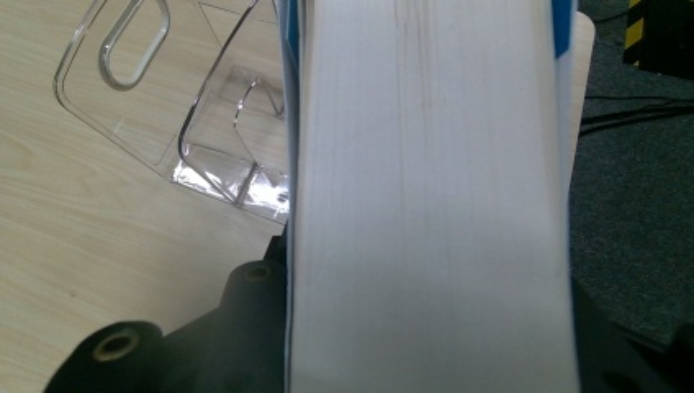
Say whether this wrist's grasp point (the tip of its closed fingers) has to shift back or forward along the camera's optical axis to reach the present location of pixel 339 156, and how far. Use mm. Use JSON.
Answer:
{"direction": "back", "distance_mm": 45}

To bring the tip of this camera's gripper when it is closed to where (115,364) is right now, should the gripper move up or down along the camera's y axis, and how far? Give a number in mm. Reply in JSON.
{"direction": "down", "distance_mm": 22}

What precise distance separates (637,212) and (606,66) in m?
0.505

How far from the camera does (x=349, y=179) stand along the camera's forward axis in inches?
2.63

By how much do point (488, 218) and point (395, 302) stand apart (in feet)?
0.074

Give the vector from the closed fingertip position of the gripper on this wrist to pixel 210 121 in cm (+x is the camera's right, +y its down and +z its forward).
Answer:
(-10.5, -5.9, 13.9)

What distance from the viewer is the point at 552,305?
0.198 feet

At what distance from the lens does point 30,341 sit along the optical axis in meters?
0.310

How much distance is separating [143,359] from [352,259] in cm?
4.0

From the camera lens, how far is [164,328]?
1.006 ft

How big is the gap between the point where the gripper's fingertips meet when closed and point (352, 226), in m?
0.048

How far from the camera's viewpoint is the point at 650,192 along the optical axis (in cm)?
102.4

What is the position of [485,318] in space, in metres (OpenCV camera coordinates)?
(0.024, 0.021, 0.060)

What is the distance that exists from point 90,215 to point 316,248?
0.367 meters

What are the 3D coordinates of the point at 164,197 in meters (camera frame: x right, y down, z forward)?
(-0.176, 0.001, 0.342)

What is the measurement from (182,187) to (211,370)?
0.320 m

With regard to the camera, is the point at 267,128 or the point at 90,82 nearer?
the point at 90,82

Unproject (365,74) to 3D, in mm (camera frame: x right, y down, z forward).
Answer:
(4, -24, 71)

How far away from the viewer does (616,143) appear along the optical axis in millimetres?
1078

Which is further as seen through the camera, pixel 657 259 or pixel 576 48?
pixel 657 259

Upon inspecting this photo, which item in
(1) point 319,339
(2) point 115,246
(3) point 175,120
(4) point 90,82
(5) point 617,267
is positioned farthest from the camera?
(5) point 617,267

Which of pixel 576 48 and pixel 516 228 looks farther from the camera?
pixel 576 48

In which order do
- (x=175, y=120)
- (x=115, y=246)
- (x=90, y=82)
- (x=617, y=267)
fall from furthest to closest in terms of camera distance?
(x=617, y=267), (x=175, y=120), (x=115, y=246), (x=90, y=82)

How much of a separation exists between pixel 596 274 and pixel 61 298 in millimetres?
1141

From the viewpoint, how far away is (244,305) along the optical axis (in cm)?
7.2

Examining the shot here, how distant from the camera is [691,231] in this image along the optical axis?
0.986 m

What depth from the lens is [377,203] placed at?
6.6 centimetres
